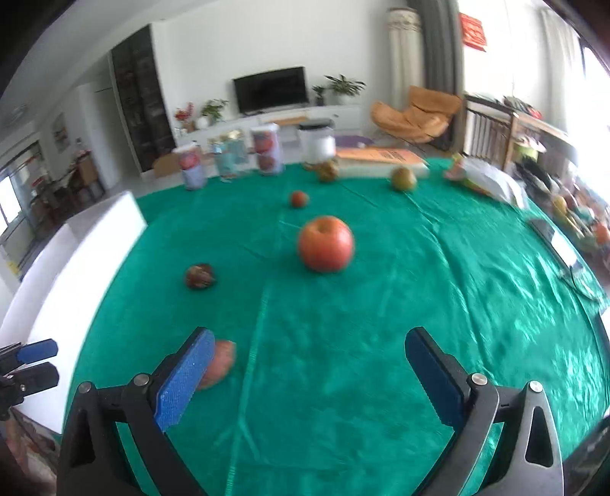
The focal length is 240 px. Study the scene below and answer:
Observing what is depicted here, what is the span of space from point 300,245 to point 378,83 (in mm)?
2922

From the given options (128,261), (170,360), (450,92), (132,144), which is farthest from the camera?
(132,144)

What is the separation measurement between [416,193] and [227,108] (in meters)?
2.906

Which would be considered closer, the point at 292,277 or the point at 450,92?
the point at 292,277

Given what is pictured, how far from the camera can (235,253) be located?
326 mm

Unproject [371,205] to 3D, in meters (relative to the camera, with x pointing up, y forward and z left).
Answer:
(0.096, 0.379, -0.106)

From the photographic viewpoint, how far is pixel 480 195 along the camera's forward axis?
381 millimetres

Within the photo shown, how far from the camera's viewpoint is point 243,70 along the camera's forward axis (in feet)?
6.635

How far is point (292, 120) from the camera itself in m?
2.256

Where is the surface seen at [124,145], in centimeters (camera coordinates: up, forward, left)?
(209.2, 286.3, 330.2)

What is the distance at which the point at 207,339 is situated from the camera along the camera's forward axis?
0.104m

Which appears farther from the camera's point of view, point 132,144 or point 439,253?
point 132,144

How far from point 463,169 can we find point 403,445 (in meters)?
0.508

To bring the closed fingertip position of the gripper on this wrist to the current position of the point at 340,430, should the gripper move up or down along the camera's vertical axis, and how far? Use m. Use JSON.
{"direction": "down", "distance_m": 0.097}

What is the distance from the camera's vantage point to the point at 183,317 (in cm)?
25.0

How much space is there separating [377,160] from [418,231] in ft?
0.736

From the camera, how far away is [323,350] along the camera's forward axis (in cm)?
20.7

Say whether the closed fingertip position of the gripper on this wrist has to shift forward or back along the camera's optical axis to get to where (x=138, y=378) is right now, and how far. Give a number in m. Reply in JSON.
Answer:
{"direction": "back", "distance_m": 0.067}

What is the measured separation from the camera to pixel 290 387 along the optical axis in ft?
0.603

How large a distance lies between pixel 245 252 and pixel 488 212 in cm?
43.4

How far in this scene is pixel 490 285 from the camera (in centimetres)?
22.8

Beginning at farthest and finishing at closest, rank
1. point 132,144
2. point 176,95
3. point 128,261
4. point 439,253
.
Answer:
point 132,144, point 176,95, point 128,261, point 439,253

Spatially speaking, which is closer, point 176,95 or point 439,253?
point 439,253

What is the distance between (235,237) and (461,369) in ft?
1.129

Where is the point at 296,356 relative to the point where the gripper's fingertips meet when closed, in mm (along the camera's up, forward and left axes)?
(-51, 76, 13)

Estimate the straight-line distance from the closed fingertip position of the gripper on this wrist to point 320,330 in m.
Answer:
0.099

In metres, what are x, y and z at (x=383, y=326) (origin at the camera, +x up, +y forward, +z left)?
(-0.063, 0.217, -0.074)
